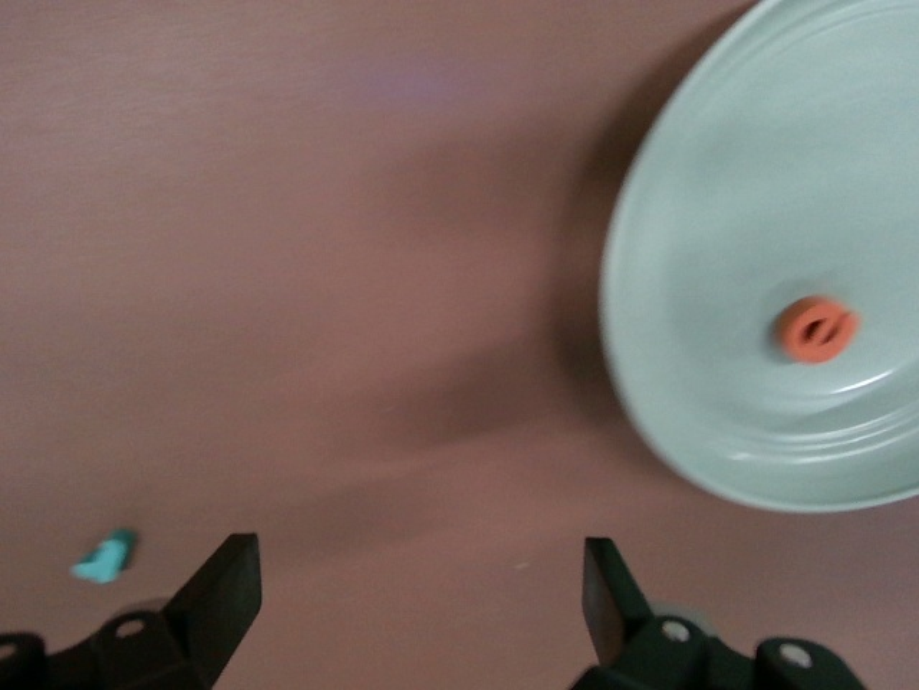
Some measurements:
To reach the mint-green plate seen at (689, 259) from the image centre, should the gripper move away from or towards the image's left edge? Away from
Would the right arm have the shorter reach to the mint-green plate seen at (689, 259), if arms stood at the photo's left and right edges? Yes
